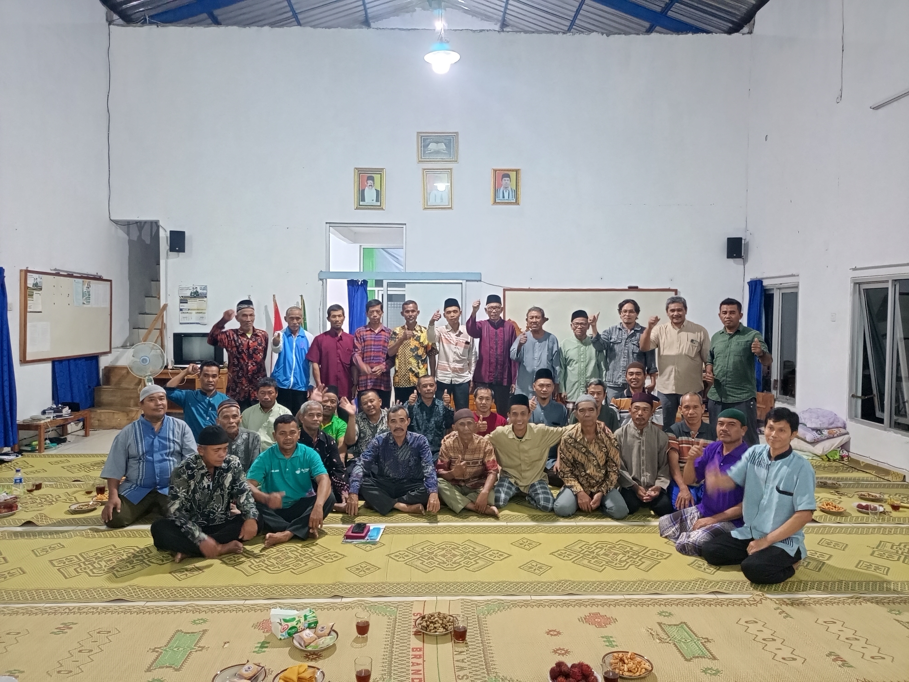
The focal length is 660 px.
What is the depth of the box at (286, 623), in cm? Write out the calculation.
Edge pixels: (270, 619), (303, 619)
Real size: about 15.8 cm
Size in pixels = 303 - 270 = 33 px
Distance = focal length * real size / size in pixels = 660 * 15.8 / 33 = 316.0 cm
